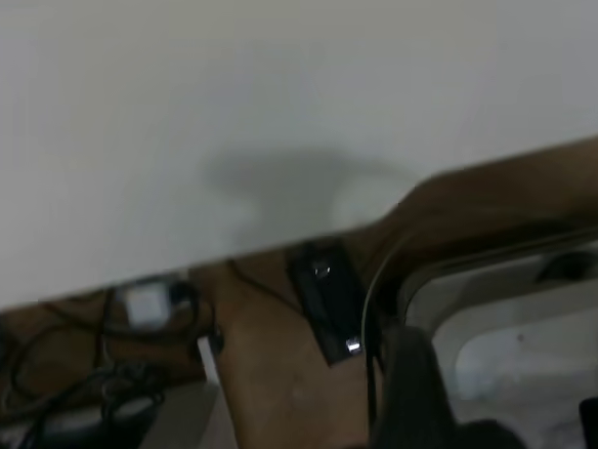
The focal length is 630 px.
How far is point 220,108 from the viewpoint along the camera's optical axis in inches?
17.70

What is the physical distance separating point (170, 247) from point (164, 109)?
3.96 inches

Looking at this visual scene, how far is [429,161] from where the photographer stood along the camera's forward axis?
1.490ft

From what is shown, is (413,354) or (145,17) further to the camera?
(145,17)

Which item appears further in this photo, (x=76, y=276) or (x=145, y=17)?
(x=76, y=276)

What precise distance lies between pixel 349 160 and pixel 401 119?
1.86 inches

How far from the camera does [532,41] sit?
44.1 centimetres

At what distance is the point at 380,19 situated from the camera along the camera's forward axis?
44.0 cm

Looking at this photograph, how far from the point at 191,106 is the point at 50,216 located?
132 millimetres

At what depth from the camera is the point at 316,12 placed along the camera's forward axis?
44.0cm

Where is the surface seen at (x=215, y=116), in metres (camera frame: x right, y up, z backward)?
(-0.060, 0.078, -0.451)

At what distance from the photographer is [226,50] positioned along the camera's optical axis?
1.457 feet

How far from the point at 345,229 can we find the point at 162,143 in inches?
5.78

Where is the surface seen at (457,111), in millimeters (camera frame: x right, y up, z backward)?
(113, 81, -448)

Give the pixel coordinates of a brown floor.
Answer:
(280, 383)

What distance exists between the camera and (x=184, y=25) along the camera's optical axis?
17.39 inches

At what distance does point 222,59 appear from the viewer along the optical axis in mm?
445
